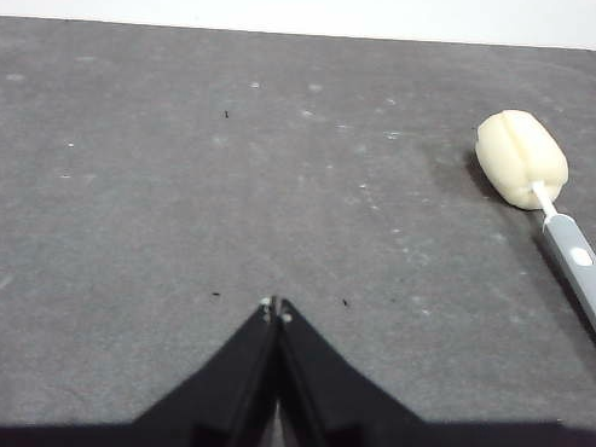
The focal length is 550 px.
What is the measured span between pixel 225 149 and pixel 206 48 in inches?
9.90

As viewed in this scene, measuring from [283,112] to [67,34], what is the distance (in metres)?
0.314

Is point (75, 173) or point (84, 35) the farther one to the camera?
point (84, 35)

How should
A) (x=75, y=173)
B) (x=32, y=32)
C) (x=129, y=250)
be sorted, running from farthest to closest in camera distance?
(x=32, y=32)
(x=75, y=173)
(x=129, y=250)

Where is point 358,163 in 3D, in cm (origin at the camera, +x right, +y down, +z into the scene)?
(4.9, -4.9, 44.6)

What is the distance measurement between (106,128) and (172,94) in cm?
9.4

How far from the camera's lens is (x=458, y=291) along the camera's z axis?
0.328 meters

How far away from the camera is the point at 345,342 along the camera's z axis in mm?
283

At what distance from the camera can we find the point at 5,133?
430 millimetres

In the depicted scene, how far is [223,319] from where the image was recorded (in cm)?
28.8

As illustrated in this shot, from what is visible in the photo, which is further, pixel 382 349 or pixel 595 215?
pixel 595 215

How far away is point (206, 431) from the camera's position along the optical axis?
63 millimetres

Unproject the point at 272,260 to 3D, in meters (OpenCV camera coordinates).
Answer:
(-0.015, 0.022, 0.332)

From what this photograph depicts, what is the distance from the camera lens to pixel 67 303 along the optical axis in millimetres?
286

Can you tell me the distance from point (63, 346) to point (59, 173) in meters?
0.169

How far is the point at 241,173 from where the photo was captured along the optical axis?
1.359 feet

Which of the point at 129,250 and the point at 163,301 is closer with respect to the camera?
the point at 163,301

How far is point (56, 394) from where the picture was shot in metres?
0.242

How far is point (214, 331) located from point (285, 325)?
17.4 centimetres

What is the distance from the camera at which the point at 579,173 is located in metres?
0.471

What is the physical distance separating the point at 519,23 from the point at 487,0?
0.058 metres

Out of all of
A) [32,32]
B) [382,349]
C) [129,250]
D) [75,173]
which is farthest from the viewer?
[32,32]

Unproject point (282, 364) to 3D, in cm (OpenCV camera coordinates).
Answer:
(-0.3, 2.8, 10.9)
